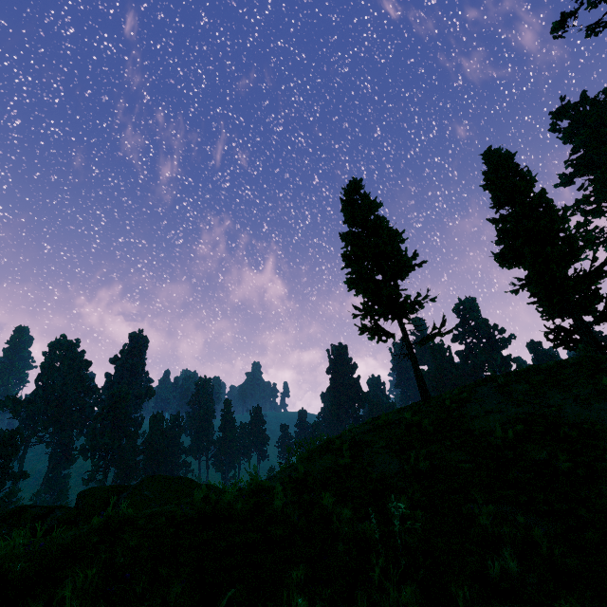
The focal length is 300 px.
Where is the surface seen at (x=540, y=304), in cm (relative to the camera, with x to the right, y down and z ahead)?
(2008, 12, 2575)

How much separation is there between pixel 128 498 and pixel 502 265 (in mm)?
22938

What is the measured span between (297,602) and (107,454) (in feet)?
326

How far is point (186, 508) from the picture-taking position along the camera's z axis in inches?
197

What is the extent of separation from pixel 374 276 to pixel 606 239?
55.8 m

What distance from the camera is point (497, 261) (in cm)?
2044

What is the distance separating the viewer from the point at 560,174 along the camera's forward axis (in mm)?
55406

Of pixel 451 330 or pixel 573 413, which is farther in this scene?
pixel 451 330

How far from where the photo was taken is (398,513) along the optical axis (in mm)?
3312

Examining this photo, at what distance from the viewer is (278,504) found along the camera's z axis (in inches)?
209

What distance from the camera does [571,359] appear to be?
12.5 m

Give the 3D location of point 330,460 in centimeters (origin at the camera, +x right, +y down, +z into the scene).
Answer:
(92, 536, 1037)

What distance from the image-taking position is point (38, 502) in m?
78.9

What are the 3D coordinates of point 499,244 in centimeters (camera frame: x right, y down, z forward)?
(1382, -418, 2142)

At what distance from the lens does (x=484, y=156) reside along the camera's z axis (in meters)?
22.8

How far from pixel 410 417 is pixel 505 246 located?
50.1 feet

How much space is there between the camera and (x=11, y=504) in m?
66.2

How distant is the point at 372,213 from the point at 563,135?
59886mm

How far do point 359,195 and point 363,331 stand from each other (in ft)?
37.2
